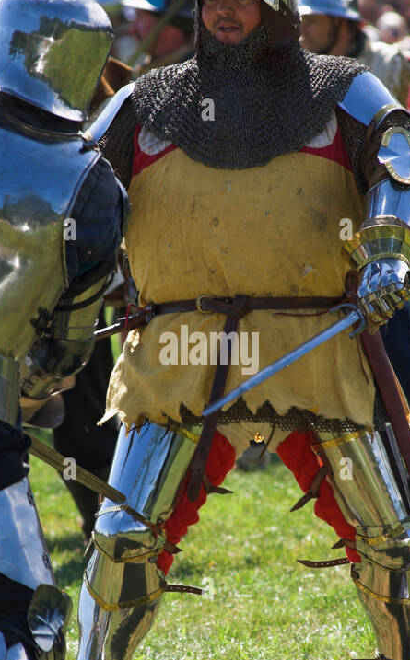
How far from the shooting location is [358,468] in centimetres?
802

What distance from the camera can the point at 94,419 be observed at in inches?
465

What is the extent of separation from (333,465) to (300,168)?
0.78 m

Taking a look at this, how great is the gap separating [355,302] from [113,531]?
2.83ft

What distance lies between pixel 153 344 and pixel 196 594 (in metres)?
2.82

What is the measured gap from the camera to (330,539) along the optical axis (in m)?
12.7

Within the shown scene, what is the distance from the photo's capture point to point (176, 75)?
8.29 m

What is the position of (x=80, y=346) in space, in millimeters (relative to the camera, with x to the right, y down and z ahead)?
(-288, 38, 7138)

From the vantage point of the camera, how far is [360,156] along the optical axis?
26.6 ft

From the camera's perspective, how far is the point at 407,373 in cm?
1315

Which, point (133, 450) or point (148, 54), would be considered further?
point (148, 54)

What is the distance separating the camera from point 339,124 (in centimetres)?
808

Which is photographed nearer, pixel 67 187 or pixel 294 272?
pixel 67 187

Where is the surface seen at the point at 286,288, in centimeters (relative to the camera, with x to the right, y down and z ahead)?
(21, -11, 805)

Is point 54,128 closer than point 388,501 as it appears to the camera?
Yes

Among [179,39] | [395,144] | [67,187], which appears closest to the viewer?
[67,187]

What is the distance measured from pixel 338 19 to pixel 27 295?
7.09 m

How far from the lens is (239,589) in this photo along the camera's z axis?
11202 mm

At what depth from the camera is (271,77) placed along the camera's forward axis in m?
8.12

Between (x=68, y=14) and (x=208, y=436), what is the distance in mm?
1648

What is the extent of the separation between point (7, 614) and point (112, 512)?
1.35 meters

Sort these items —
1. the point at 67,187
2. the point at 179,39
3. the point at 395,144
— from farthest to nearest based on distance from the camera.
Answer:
the point at 179,39 → the point at 395,144 → the point at 67,187

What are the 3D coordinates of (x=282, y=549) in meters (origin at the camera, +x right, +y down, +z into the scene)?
(0.31, 0.88, 12.40)
